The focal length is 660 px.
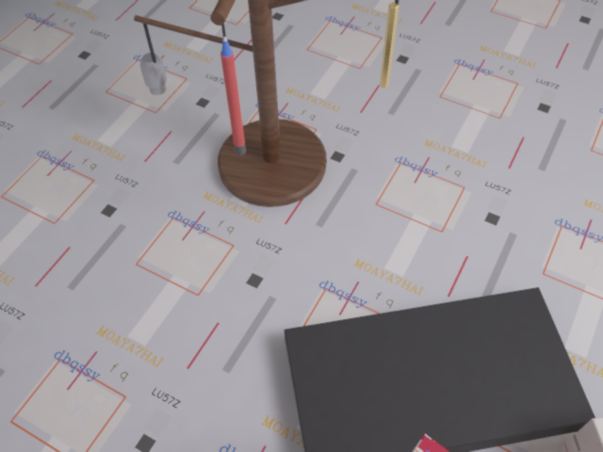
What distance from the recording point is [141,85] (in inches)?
30.10

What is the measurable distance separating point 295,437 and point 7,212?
1.216ft

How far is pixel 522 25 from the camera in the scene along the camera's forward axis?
2.672ft

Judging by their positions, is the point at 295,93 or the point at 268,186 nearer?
the point at 268,186

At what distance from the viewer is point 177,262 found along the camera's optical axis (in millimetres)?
627

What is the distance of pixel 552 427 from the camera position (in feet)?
1.670

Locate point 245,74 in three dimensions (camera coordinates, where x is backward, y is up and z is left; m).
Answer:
(-0.772, 0.178, 0.066)

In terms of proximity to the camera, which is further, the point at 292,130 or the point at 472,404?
the point at 292,130

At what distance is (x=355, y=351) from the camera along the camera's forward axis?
54.7 cm

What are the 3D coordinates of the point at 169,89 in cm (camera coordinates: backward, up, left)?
(-76.0, 15.8, 15.3)

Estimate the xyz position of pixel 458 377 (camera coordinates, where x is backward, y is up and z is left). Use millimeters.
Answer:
(-533, -123, -127)

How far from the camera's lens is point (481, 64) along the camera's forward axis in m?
0.776

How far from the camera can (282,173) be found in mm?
669

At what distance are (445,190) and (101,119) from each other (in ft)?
1.266

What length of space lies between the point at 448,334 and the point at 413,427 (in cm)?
8.7

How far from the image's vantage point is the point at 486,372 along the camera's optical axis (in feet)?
1.755

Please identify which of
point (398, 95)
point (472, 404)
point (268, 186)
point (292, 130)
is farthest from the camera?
point (398, 95)

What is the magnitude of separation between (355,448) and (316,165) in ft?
0.955

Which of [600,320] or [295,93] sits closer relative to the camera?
[600,320]

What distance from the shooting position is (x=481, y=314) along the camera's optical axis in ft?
1.851

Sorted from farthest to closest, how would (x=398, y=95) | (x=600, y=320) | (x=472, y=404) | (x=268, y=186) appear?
(x=398, y=95)
(x=268, y=186)
(x=600, y=320)
(x=472, y=404)

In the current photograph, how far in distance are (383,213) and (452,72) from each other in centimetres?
22.2

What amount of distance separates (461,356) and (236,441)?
197 mm
